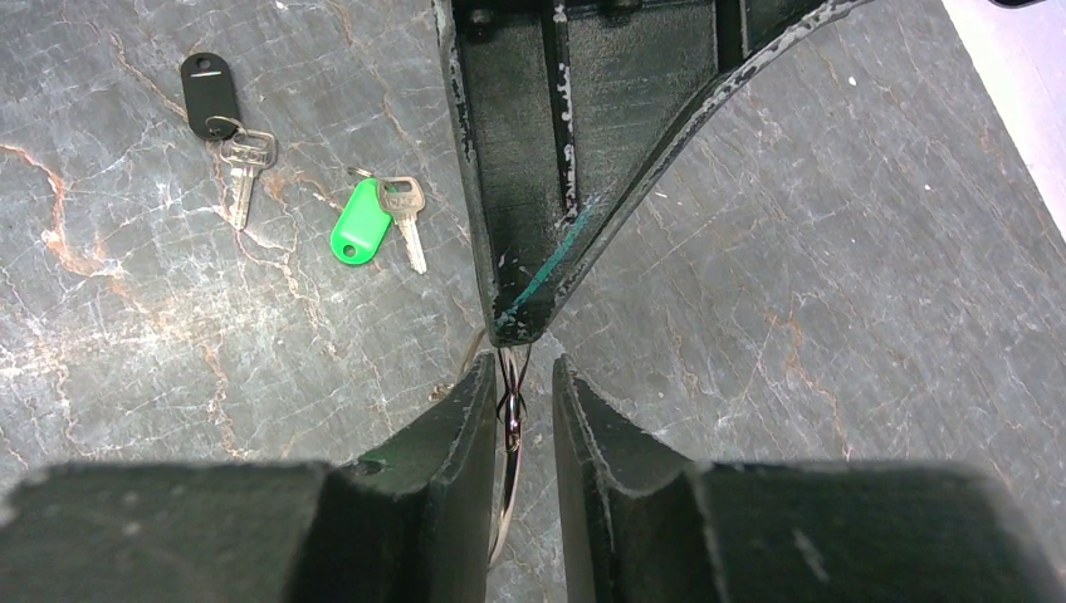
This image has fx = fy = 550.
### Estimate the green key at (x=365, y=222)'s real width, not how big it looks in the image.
Around 23mm

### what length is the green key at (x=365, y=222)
Around 37mm

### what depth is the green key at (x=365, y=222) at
Around 269mm

